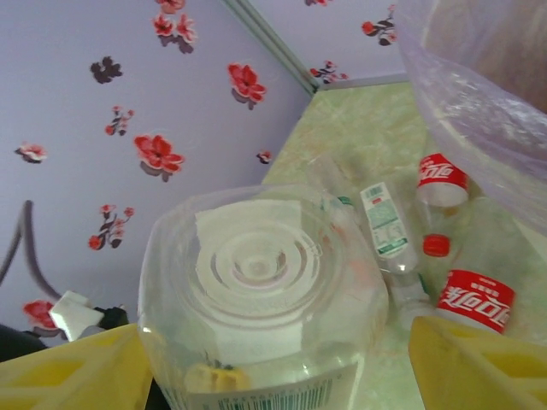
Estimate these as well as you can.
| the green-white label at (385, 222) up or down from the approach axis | down |
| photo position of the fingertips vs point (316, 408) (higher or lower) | higher |
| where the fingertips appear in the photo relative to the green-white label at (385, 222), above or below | below |
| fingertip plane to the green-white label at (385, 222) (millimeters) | 325 |
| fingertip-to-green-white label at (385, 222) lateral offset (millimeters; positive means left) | -144 |
